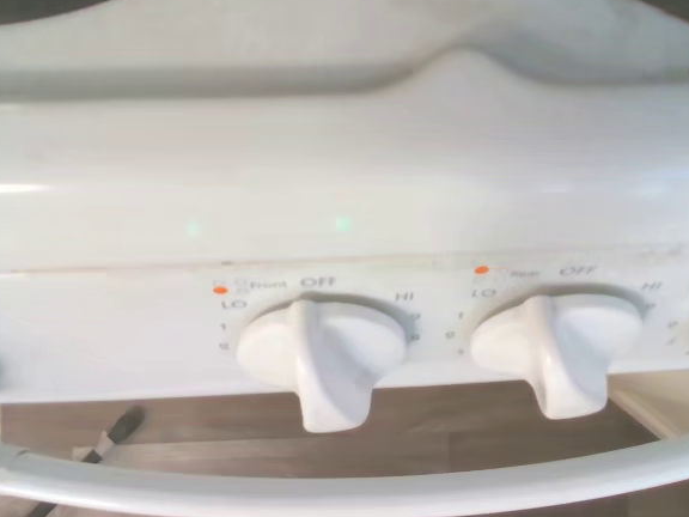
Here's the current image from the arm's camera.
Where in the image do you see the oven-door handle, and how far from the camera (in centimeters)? <312, 484>, 30.6 cm
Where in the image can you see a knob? <558, 341>
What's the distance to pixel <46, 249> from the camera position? Approx. 17.1 cm.
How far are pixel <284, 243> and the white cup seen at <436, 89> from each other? I don't see a white cup.
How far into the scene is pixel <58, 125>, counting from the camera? Approx. 15.8 cm.
